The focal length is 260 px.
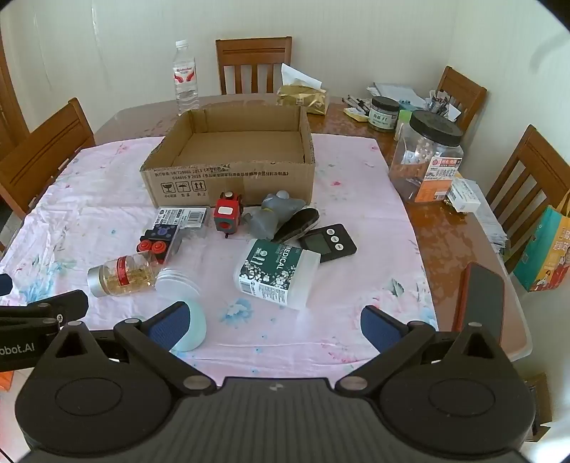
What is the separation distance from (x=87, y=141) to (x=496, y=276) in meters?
1.019

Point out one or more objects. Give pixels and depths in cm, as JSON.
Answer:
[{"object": "red toy block", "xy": [226, 216], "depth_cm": 32.3}, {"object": "open cardboard box", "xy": [228, 178], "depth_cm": 35.3}, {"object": "tabletop", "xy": [442, 228], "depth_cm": 37.4}, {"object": "pale floral cloth", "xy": [107, 185], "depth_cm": 44.1}, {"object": "white tub labelled MEDICAL", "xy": [276, 272], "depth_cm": 27.2}]

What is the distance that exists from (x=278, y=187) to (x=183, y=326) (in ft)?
0.906

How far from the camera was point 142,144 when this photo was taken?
53.7 cm

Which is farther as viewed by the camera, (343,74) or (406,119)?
(343,74)

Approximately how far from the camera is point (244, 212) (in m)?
0.387

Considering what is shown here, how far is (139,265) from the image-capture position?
28.2 centimetres

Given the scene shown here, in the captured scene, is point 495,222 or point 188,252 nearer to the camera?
point 188,252

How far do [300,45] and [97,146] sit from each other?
3.685 feet

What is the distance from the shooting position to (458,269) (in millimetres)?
322

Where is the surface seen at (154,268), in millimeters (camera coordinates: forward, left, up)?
(303, 149, -29)

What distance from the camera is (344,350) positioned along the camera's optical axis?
258 millimetres

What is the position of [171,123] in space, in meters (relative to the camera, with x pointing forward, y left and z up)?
(0.616, 0.279, 0.322)

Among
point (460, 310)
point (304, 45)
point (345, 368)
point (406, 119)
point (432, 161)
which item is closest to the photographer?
point (345, 368)

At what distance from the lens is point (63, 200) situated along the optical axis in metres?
0.419

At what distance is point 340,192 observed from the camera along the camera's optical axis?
0.419 meters

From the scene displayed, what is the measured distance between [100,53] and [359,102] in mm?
1500

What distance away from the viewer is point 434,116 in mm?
345
